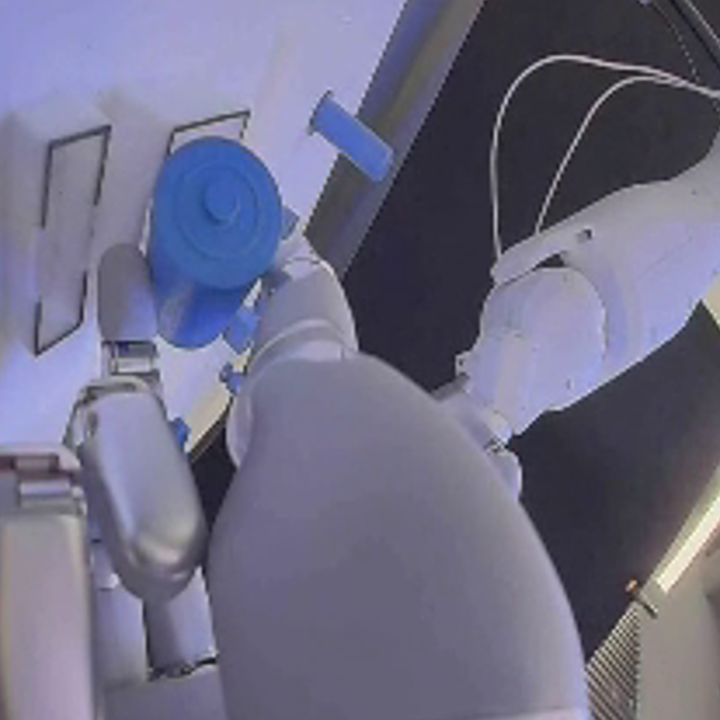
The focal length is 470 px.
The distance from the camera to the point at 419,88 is 511 mm.
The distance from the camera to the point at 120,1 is 86 mm.
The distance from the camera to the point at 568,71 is 631 mm.
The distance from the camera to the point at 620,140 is 646 mm.
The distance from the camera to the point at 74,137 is 85 mm.
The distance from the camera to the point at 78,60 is 83 mm.
